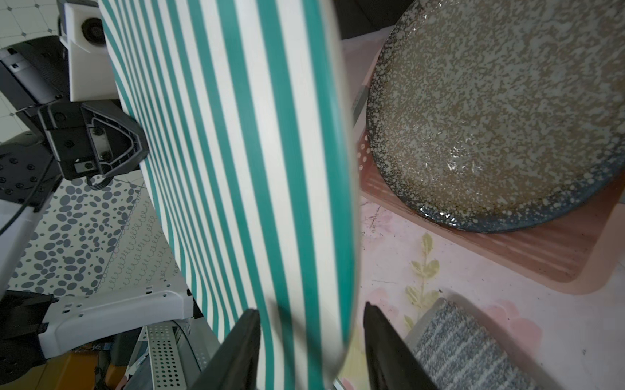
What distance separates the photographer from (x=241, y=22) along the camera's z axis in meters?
0.060

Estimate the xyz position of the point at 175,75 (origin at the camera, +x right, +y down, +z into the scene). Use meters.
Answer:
(-0.062, -0.051, 0.108)

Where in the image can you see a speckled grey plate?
(507, 97)

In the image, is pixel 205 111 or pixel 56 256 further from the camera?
pixel 56 256

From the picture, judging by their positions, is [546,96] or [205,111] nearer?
[205,111]

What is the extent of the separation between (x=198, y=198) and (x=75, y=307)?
0.403 m

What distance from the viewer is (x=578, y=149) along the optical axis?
0.213m

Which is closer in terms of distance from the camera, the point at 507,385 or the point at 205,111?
the point at 205,111

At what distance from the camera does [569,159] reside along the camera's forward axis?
0.218 meters

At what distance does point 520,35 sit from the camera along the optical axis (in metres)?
0.231

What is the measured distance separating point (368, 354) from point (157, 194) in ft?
0.729

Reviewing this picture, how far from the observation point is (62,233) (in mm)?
575

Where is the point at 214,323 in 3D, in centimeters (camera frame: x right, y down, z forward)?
(-7.4, 9.0, 18.9)

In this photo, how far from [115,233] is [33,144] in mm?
446

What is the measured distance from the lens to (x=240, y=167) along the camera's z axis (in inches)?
3.56

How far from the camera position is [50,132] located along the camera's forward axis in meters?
0.217

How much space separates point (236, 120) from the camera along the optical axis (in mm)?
80

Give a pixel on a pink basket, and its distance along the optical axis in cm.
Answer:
(567,255), 22.8 cm

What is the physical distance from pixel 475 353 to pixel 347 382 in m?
0.187
